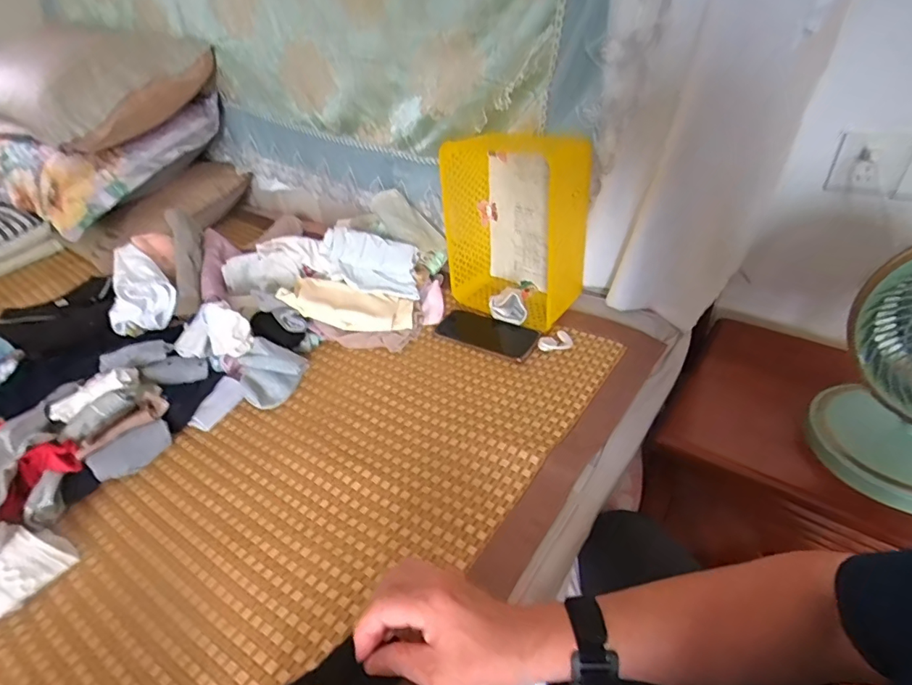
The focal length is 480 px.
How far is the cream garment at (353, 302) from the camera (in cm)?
80.7
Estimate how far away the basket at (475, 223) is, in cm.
78.1
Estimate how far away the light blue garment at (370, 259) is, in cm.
82.8
